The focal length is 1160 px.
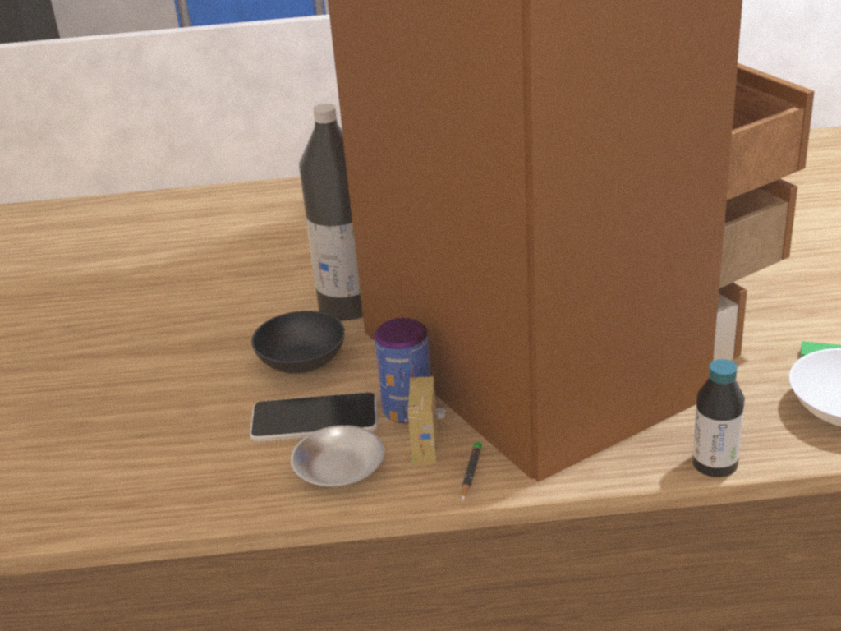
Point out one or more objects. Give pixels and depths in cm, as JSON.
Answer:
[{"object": "bottle", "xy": [719, 421], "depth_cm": 130.5}, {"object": "pencil", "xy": [471, 468], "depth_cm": 137.6}]

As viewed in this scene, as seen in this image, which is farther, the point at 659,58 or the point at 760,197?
the point at 760,197

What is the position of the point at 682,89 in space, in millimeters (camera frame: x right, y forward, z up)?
(273, 1210, 235)

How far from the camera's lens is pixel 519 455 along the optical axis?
1373 mm

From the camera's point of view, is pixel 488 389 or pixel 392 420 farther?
pixel 392 420

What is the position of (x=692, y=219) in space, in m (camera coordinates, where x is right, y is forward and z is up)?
(0.306, 1.308, 0.108)

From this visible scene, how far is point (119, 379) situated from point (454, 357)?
0.486m

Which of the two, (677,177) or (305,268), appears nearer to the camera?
(677,177)

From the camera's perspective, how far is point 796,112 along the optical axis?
1367mm

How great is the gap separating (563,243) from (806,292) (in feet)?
1.998

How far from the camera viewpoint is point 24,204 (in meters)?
2.084

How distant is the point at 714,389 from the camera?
1.297 metres

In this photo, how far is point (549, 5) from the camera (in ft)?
3.509

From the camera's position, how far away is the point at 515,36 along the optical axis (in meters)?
1.088

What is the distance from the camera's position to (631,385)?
137.9 cm

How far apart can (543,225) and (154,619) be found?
4.982 ft

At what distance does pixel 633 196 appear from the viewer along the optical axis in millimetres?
1240

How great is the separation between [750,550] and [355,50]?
1504mm
